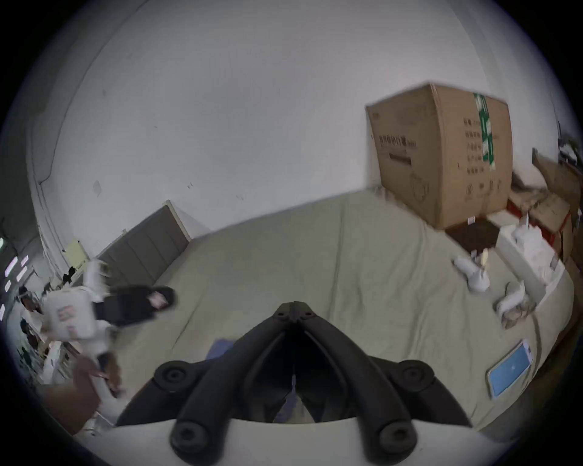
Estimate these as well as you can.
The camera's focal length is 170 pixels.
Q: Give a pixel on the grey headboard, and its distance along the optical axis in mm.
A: column 148, row 249, 855 mm
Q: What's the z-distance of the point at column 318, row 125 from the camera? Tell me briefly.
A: Somewhere near 853 mm.
